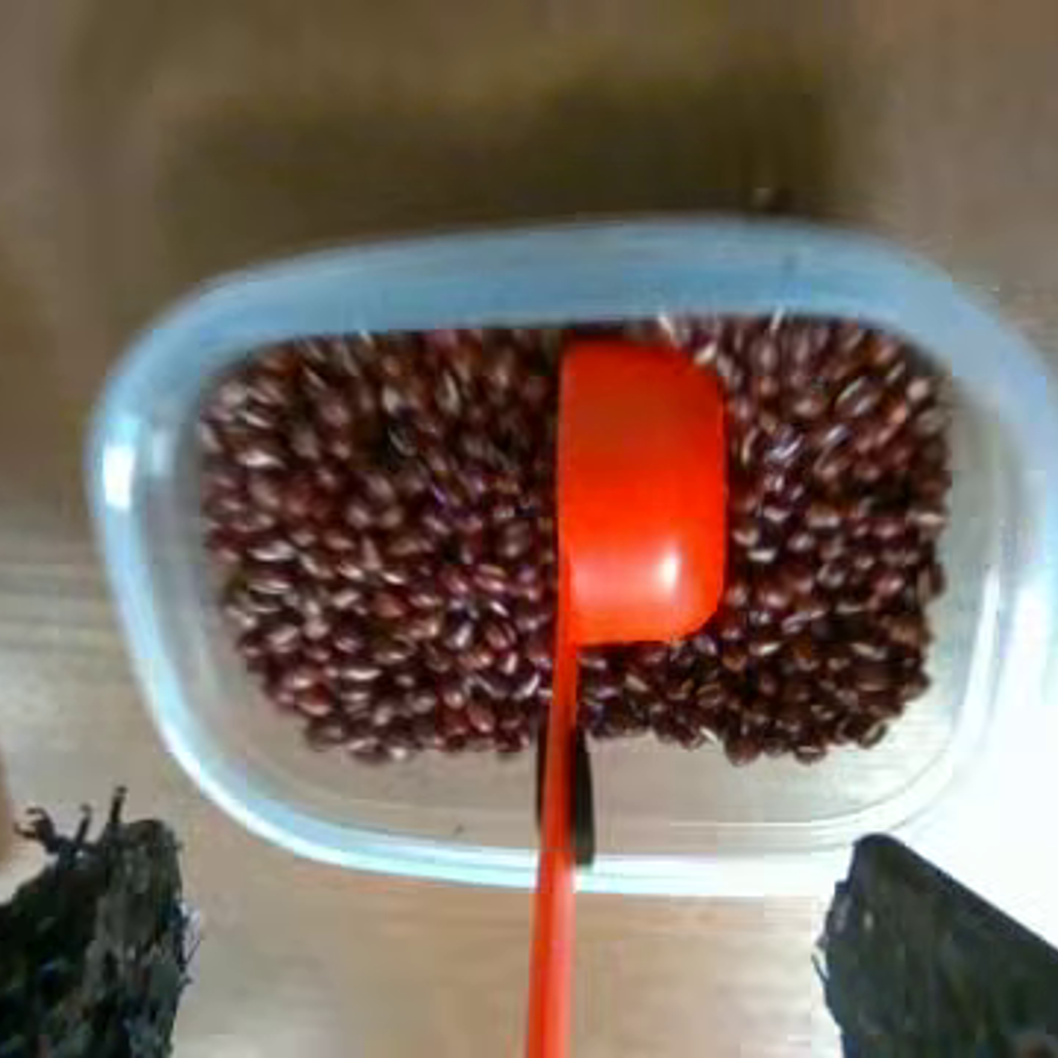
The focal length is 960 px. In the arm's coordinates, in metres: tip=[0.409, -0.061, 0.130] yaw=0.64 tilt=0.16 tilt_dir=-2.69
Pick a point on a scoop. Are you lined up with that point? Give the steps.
Scoop: at (639, 530)
Where the gripper would land: (592, 555)
Gap right in the picture ≈ 0.008 m
Gap up in the picture ≈ 0.004 m
Picture right, in the arm's axes = (cos(yaw), sin(yaw)) = (cos(0.64), sin(0.64)) = (0.802, 0.597)
Picture up, in the arm's axes = (-sin(yaw), cos(yaw)) = (-0.597, 0.802)
Move = gap right × picture right + gap up × picture up = 0.008 × (0.802, 0.597) + 0.004 × (-0.597, 0.802) = (0.004, 0.008) m
Target = tip + move = (0.409, -0.061) + (0.004, 0.008) = (0.413, -0.053) m
Length of the move = √(0.004² + 0.008²) = 0.009 m
Lined up (within 0.02 m)? 0.009 < 0.02, so yes
